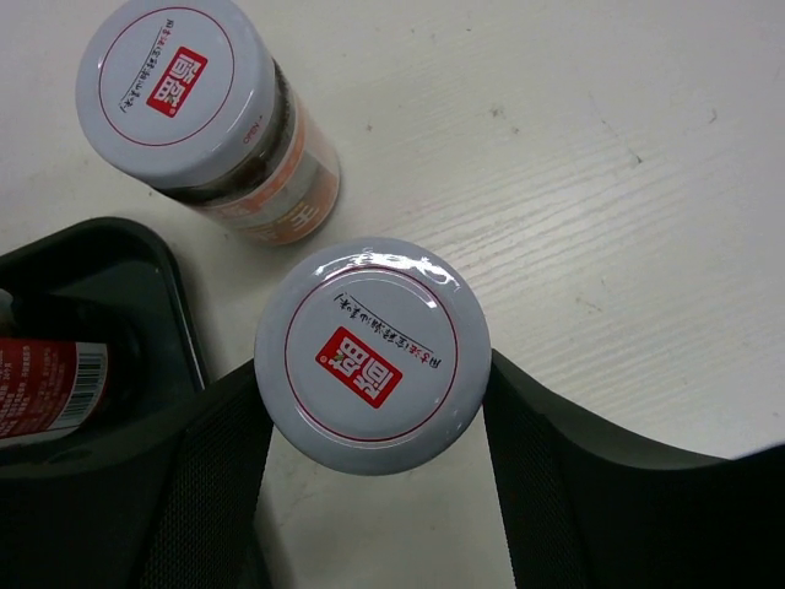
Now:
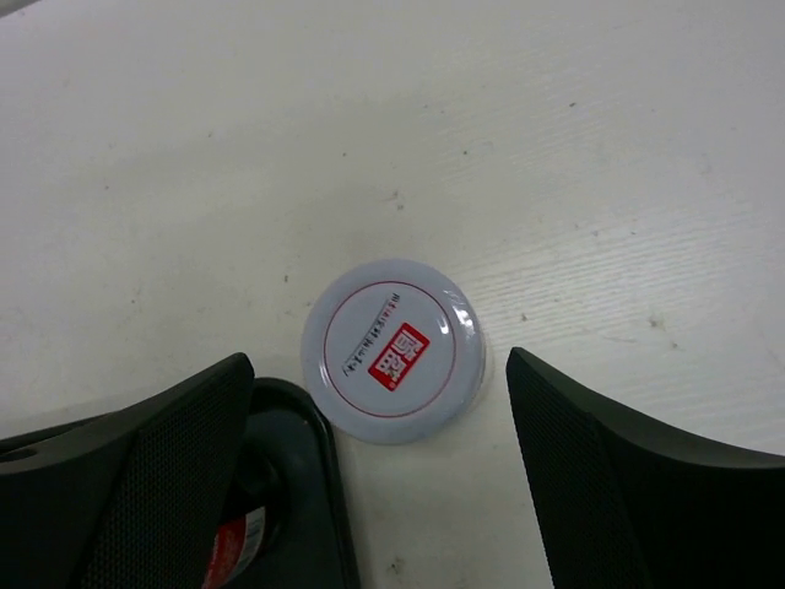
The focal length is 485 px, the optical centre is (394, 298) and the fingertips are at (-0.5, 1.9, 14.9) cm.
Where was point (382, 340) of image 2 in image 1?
[159, 69]
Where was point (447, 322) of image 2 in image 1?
[225, 37]
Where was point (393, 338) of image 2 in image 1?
[170, 64]
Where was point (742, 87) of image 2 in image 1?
out of view
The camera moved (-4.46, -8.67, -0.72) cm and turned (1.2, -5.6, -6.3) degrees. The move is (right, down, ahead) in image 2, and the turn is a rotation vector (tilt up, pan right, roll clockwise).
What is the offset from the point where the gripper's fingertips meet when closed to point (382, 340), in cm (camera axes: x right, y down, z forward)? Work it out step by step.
Same point in image 1: (159, 69)
Lens distortion: small
With the camera's turn undone = (159, 69) rotated by (-1.2, 5.6, 6.3) degrees = (241, 69)
Shift in y = 69 - 340 = -271 px
Pixels from centre = 69 - 298 = -229 px
Depth = (focal length × move down - pixels from centre × move ahead) / shift = (485 × (-8.67) - (-229) × (-0.72)) / (-271) = (-4204.95 - 164.88) / (-271) = -4369.83 / (-271) = 16.1 cm
Right of the camera = (x - centre x) × depth / focal length = (382 - 394) × 16.1 / 485 = -0.4 cm
Down from the camera = (y - centre y) × depth / focal length = (340 - 298) × 16.1 / 485 = 1.4 cm
Offset = (right, down, depth) - fingertips = (-0.4, 1.4, 16.1) - (-0.5, 1.9, 14.9) = (0.1, -0.5, 1.2) cm
Is that point where the fingertips would close? maybe
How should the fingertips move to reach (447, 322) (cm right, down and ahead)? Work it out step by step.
Same point in image 1: (225, 37)
Lens distortion: small
With the camera's turn undone = (225, 37) rotated by (-1.2, 5.6, 6.3) degrees = (306, 43)
Shift in y = 43 - 322 = -279 px
Pixels from centre = 43 - 298 = -255 px
Depth = (focal length × move down - pixels from centre × move ahead) / shift = (485 × (-8.67) - (-255) × (-0.72)) / (-279) = (-4204.95 - 183.6) / (-279) = -4388.55 / (-279) = 15.7 cm
Right of the camera = (x - centre x) × depth / focal length = (447 - 394) × 15.7 / 485 = 1.7 cm
Down from the camera = (y - centre y) × depth / focal length = (322 - 298) × 15.7 / 485 = 0.8 cm
Offset = (right, down, depth) - fingertips = (1.7, 0.8, 15.7) - (-0.5, 1.9, 14.9) = (2.2, -1.1, 0.8) cm
Is that point where the fingertips would close? maybe
